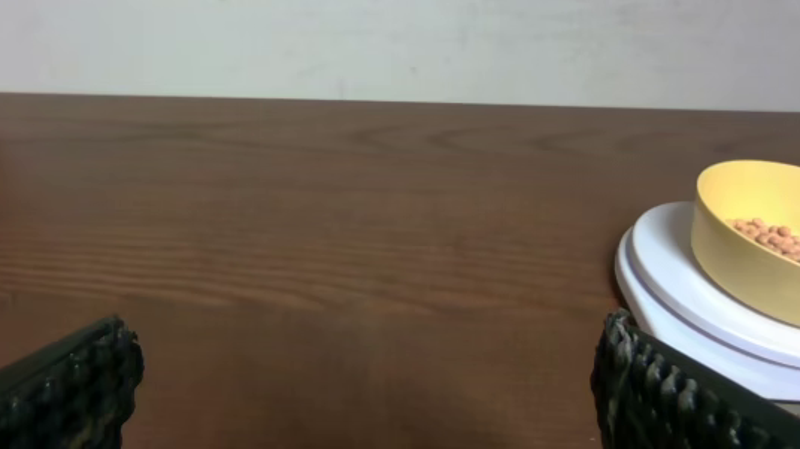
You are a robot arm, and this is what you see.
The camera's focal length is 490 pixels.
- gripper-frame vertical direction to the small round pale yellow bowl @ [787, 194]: down
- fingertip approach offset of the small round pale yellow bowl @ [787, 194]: 21 centimeters
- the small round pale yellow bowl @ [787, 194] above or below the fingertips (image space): above
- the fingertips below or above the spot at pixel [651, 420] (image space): above
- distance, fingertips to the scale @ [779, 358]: 28 centimeters
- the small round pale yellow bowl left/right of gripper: right
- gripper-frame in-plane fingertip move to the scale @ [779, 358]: right by 22 centimeters, then down by 13 centimeters
